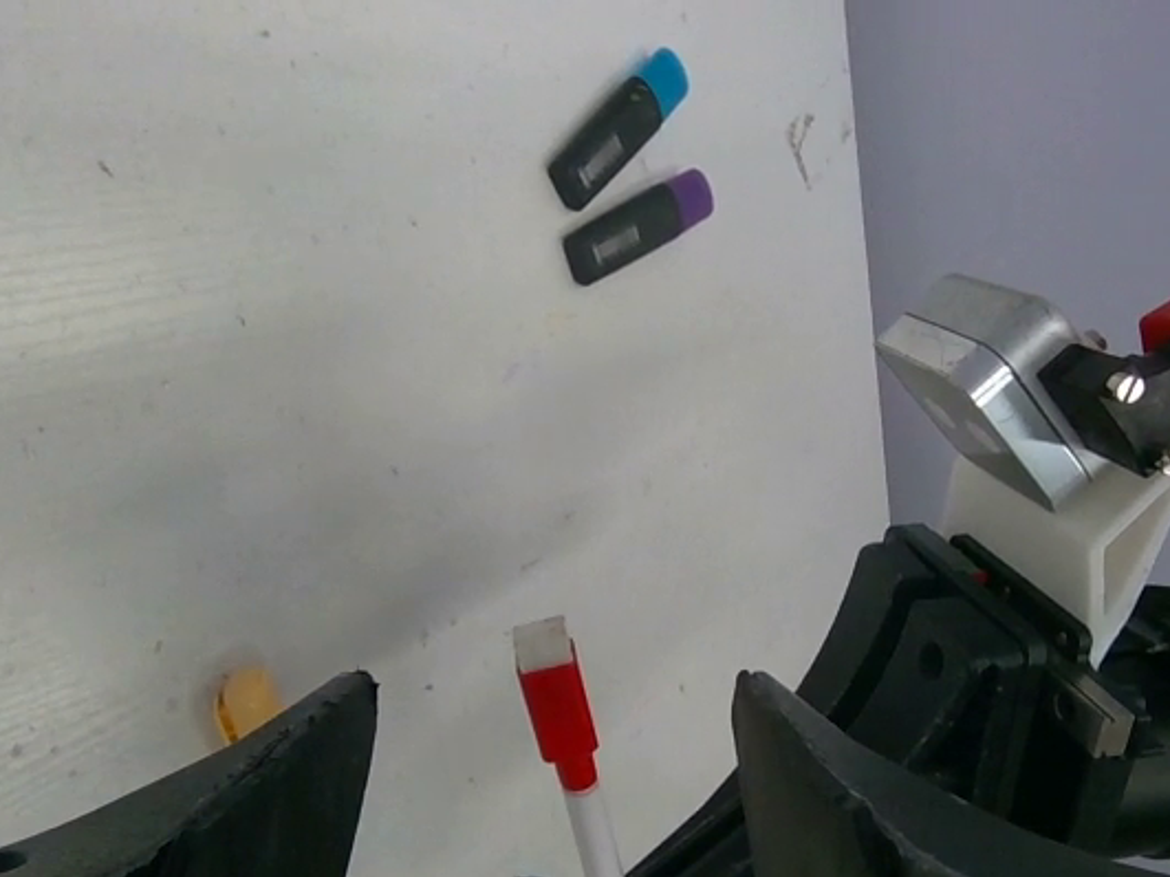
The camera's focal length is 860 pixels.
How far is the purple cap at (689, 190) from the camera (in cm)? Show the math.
Real size ≈ 2.5 cm
Endpoints: (683, 172), (700, 222)
Size in pixels = sqrt((700 - 683)^2 + (222 - 172)^2) = 53 px
Depth = focal length * real size / size in pixels = 860 * 2.5 / 53 = 40.6 cm
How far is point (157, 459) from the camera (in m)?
0.252
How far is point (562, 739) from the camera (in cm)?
18.1
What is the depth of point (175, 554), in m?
0.258
